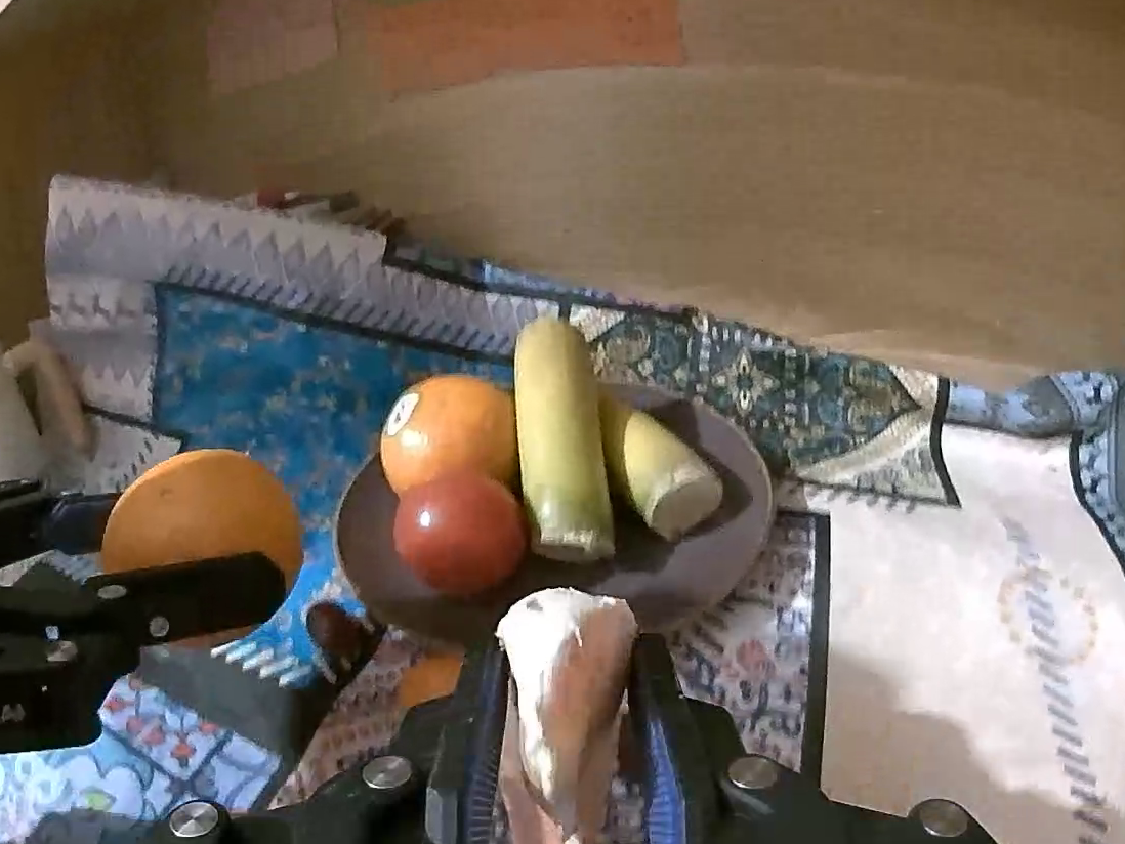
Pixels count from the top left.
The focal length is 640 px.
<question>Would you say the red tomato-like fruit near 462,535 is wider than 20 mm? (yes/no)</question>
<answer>Yes</answer>
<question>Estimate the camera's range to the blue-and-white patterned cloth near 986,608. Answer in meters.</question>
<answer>Its depth is about 0.218 m.</answer>
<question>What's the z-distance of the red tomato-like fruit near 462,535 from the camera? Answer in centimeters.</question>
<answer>Somewhere near 22.5 cm.</answer>
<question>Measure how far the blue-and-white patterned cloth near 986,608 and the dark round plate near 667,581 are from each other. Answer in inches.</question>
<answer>approx 5.4 in</answer>
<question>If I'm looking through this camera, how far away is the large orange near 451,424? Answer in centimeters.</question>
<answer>Roughly 26.2 cm from the viewpoint.</answer>
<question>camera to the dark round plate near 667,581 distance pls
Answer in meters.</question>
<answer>Its depth is about 0.244 m.</answer>
